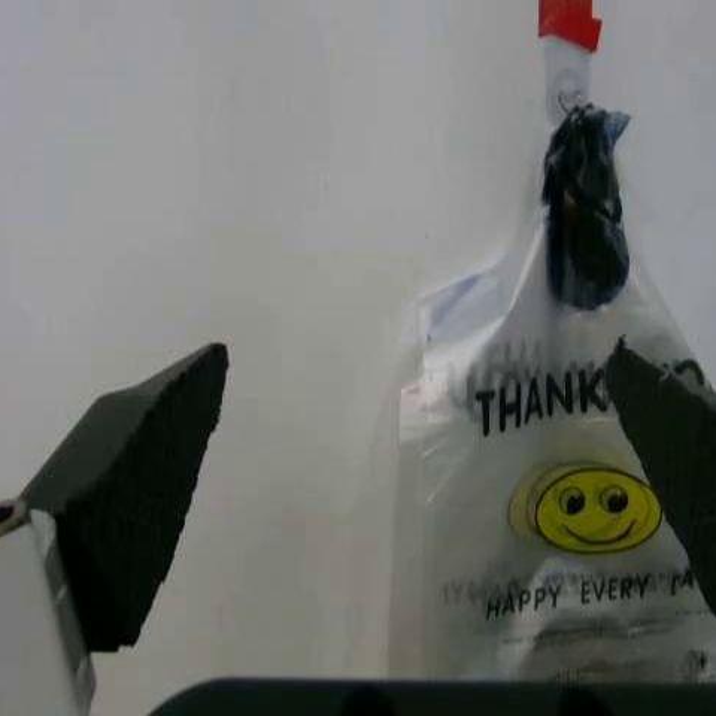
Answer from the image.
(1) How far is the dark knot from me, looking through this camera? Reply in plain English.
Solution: Roughly 39.7 cm from the viewpoint.
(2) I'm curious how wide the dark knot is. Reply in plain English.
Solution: Maybe 6.0 cm.
